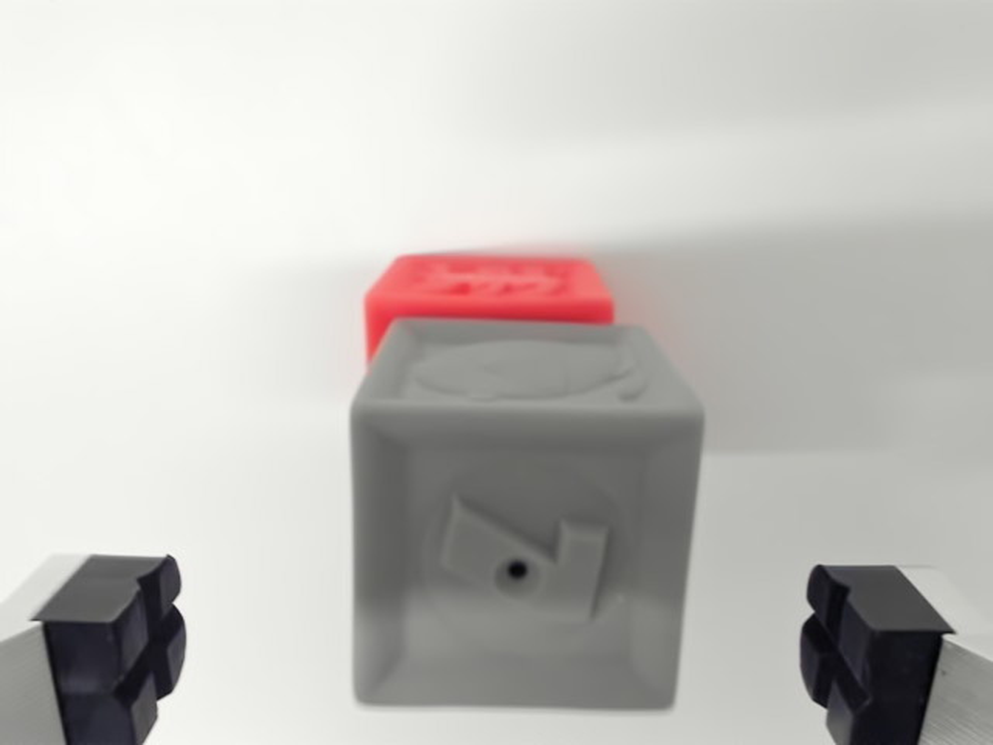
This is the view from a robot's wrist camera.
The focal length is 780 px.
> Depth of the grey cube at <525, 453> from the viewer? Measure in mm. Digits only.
122
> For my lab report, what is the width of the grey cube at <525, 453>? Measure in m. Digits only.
0.053
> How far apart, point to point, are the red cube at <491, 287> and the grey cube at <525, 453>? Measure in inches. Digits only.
2.8
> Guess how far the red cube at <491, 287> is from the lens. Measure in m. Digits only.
0.184
